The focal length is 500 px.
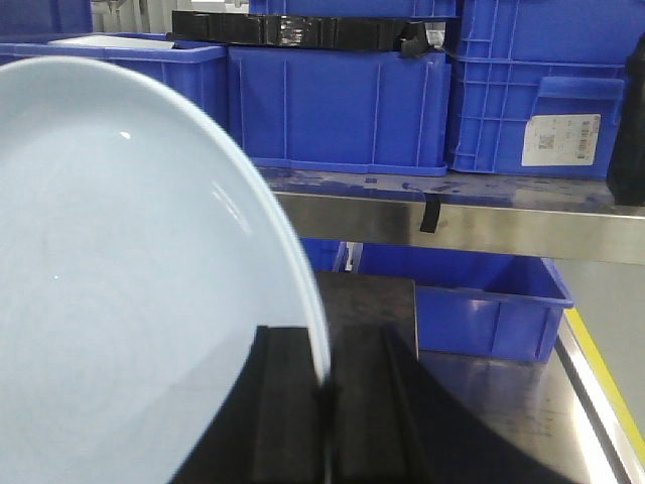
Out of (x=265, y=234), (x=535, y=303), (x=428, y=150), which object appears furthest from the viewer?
(x=535, y=303)

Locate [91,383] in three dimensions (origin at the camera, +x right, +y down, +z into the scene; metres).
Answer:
(-0.074, 0.051, 0.161)

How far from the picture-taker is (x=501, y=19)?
674 mm

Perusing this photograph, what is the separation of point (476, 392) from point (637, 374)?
78.0 cm

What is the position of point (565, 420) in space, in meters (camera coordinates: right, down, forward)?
(0.474, 0.385, 0.980)

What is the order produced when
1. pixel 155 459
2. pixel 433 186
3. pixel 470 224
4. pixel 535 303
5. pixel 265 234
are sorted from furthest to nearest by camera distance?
pixel 535 303, pixel 433 186, pixel 470 224, pixel 155 459, pixel 265 234

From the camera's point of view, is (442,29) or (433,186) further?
(442,29)

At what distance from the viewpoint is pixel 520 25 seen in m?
0.68

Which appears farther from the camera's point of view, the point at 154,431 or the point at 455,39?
the point at 455,39

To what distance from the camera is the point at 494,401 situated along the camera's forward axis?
40.57 inches

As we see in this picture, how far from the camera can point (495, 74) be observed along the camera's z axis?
27.63 inches

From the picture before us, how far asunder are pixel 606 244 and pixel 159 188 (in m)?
0.56

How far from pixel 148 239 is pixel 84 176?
0.03 meters

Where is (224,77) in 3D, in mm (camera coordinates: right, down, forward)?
(-148, -221, 751)

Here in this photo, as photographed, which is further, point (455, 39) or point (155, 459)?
point (455, 39)

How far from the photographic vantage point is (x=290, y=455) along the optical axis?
77 millimetres

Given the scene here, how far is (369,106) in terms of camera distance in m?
0.74

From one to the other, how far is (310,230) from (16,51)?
460 millimetres

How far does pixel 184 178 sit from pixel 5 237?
6.8 centimetres

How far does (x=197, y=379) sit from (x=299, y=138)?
0.65 metres

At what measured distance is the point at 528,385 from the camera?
107.5 cm

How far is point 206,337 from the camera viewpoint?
150 millimetres

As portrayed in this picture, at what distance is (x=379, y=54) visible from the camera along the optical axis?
71.8cm
